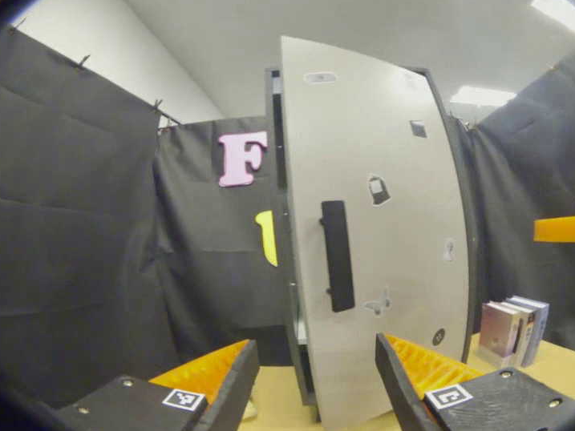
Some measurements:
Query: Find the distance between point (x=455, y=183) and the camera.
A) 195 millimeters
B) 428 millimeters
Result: B) 428 millimeters
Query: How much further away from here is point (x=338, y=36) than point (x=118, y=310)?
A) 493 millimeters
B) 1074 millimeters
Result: B) 1074 millimeters
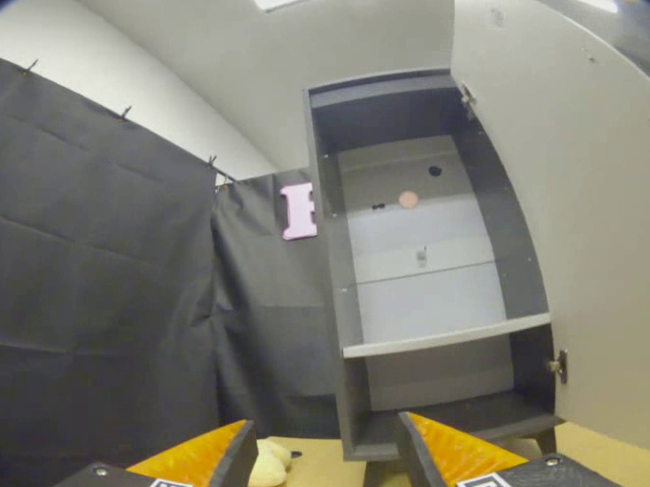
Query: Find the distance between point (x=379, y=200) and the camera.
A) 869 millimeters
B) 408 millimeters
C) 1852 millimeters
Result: A) 869 millimeters
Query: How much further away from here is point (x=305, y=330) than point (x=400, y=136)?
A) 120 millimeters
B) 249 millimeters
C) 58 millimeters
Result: B) 249 millimeters
